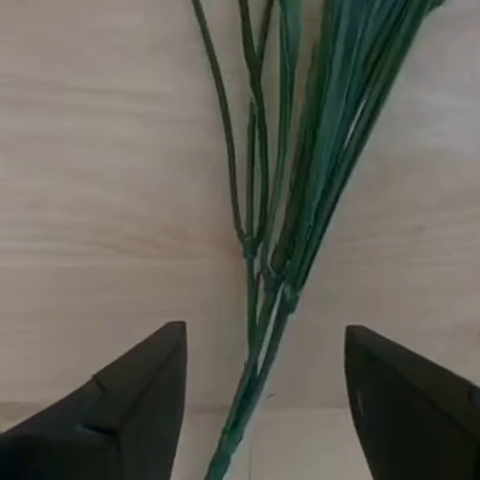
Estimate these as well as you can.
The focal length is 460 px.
Distance of the green stem located at [269, 299] from the gripper fingertips? Report lengths in cm.
3.1

